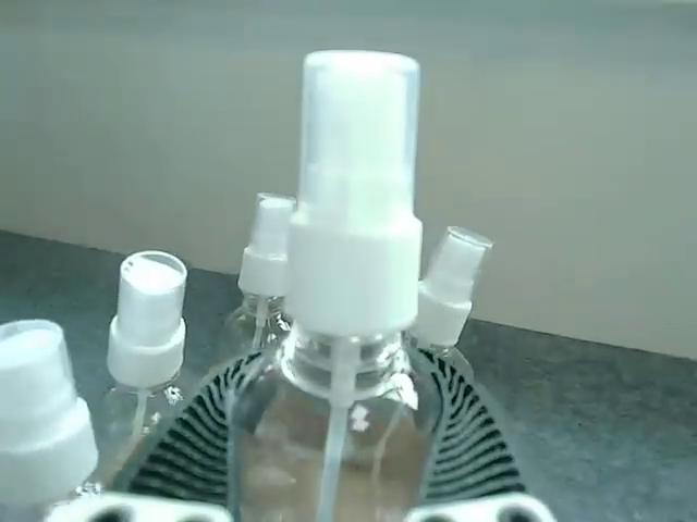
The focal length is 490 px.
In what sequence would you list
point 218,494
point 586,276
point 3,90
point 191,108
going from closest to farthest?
point 218,494
point 586,276
point 191,108
point 3,90

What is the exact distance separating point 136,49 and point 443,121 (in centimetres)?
26.1

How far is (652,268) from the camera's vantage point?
0.36m

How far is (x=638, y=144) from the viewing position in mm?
331

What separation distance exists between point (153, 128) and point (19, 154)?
16.7 centimetres

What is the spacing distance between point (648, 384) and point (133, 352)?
0.33 meters

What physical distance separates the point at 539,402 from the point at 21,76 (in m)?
0.52

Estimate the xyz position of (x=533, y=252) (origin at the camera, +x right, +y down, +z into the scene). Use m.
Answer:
(0.132, -0.007, 0.378)

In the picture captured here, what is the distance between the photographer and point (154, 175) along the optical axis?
0.45 m

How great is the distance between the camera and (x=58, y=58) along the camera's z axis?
0.43 meters

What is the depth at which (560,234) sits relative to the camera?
0.37m

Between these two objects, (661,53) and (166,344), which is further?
(661,53)

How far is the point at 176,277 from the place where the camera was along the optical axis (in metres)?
0.14

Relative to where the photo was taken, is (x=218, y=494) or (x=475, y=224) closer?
(x=218, y=494)

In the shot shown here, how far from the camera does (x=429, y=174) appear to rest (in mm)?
379

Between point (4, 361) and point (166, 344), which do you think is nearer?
point (4, 361)

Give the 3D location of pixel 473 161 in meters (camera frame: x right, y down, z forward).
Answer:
(0.084, -0.075, 0.366)

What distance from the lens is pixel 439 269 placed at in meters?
0.18

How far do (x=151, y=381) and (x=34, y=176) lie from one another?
1.456 ft

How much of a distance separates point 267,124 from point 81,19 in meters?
0.18

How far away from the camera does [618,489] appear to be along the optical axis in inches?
10.03

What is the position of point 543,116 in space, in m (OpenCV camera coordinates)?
(0.127, -0.101, 0.342)

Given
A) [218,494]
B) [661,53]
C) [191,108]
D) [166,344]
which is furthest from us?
[191,108]
